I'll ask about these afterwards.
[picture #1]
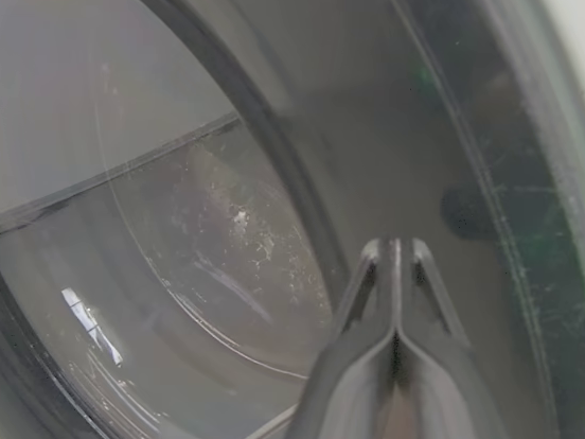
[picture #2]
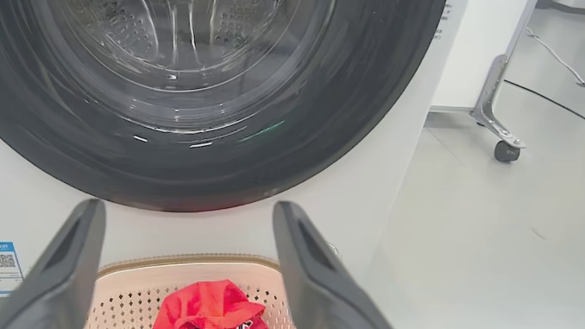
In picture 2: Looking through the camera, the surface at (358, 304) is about 7 centimeters away.
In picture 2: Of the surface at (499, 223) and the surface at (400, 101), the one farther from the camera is the surface at (499, 223).
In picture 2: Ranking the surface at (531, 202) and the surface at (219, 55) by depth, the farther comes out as the surface at (531, 202).
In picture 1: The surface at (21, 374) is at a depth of 34 centimeters.
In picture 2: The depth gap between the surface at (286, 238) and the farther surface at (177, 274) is 41 centimeters.
